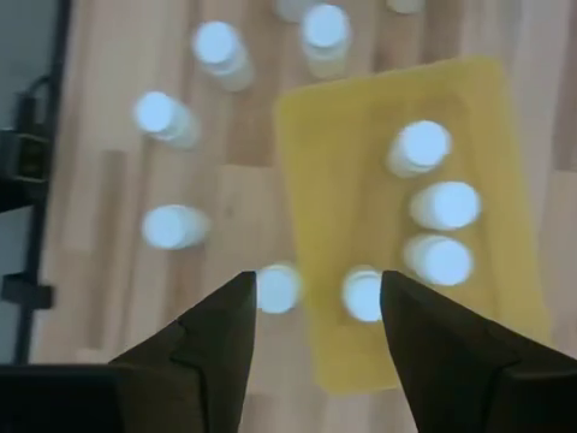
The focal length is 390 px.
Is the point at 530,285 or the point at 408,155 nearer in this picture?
the point at 408,155

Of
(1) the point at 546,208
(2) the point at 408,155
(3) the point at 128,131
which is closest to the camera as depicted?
(2) the point at 408,155

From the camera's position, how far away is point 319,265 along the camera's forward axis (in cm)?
38.4

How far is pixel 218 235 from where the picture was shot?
39.4cm

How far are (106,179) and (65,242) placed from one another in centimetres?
8.1

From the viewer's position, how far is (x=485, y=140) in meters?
0.371

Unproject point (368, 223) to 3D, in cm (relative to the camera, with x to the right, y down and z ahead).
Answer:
(7.7, 0.7, 38.0)

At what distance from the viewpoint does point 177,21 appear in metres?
0.403

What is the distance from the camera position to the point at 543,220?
1.195 feet

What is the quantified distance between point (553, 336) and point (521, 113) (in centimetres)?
21.0

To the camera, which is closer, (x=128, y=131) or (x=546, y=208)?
(x=546, y=208)

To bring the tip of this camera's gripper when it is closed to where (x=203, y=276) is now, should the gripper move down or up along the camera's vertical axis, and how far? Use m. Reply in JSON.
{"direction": "down", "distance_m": 0.042}

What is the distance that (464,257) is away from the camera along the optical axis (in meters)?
0.302

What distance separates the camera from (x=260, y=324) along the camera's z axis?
1.274 feet

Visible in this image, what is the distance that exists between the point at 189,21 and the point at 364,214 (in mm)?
269

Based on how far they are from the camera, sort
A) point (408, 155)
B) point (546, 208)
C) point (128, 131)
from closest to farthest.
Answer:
point (408, 155)
point (546, 208)
point (128, 131)

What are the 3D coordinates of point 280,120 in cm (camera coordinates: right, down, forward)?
(-0.8, -9.6, 39.0)

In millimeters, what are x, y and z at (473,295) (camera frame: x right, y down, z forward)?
(175, 75, 369)

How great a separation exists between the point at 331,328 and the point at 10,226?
36.0 cm

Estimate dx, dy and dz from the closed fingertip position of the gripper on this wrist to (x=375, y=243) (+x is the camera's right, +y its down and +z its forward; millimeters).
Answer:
(75, 7, 270)

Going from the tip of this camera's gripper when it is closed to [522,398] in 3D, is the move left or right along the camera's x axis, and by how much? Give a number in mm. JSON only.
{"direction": "right", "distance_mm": 22}

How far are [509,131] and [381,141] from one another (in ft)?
0.390

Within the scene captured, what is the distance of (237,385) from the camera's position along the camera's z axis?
0.081 metres

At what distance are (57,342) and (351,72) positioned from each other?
0.415 meters

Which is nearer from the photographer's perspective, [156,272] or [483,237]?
[483,237]

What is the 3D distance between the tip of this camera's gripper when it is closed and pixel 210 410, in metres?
0.052

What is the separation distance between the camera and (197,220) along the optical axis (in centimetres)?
35.6
